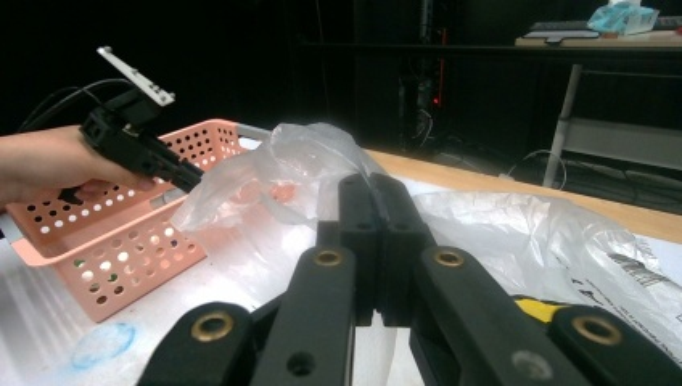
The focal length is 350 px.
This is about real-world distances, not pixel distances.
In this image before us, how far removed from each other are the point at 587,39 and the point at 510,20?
0.85 meters

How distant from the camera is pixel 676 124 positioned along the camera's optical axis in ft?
4.43

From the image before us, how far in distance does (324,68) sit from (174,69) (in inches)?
24.90

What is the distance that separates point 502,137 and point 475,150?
0.18 metres

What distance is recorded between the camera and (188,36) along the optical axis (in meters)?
1.21

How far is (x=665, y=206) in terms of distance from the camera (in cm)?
147.8

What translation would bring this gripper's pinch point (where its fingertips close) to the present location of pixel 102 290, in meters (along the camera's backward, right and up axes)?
(-0.197, -0.221, -0.081)

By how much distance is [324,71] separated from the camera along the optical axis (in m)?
1.57

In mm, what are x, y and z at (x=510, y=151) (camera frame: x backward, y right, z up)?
(-1850, 904, 216)

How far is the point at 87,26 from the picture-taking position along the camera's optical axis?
0.95m

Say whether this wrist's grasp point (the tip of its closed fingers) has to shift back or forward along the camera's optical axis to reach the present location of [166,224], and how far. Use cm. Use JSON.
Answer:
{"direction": "forward", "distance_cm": 22.7}

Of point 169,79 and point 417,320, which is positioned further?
point 169,79

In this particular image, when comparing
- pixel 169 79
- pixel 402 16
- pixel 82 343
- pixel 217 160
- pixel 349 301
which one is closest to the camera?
pixel 349 301

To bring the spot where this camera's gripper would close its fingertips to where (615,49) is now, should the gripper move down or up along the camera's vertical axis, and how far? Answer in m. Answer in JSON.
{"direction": "up", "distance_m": 0.356}

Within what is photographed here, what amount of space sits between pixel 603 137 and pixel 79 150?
174.1cm

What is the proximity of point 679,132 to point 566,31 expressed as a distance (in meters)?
0.61

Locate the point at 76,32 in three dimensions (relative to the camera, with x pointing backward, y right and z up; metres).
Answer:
(-0.932, -0.709, 0.430)

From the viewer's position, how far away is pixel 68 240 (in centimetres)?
44.0

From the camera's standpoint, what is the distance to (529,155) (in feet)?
5.50

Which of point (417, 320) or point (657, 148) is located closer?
point (417, 320)

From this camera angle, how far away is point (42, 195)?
0.42 meters

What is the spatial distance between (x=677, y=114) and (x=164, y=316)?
183.6cm

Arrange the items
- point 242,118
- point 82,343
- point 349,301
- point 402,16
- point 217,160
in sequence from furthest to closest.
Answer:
point 402,16
point 242,118
point 217,160
point 82,343
point 349,301

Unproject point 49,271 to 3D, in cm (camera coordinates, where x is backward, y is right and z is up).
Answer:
(-39.2, -32.9, -8.9)

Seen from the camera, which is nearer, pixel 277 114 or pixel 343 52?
pixel 343 52

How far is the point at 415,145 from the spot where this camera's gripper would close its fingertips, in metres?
2.04

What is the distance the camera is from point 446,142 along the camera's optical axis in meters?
2.12
